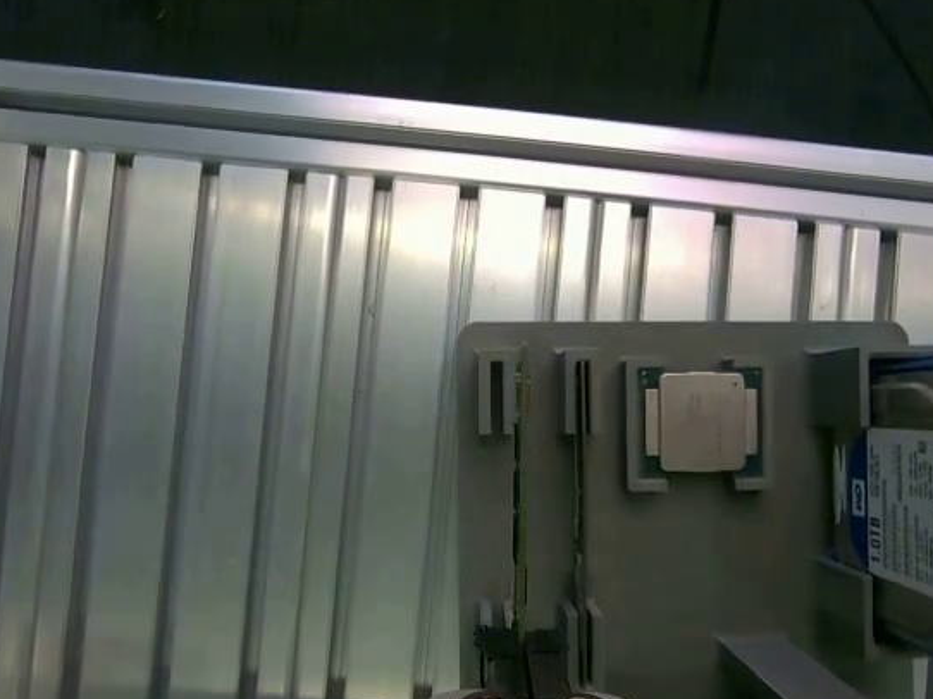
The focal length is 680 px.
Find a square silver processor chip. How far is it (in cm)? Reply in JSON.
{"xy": [703, 405], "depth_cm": 29.2}
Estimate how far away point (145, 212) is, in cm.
30.7
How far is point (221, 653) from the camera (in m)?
0.30
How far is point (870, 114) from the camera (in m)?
1.22
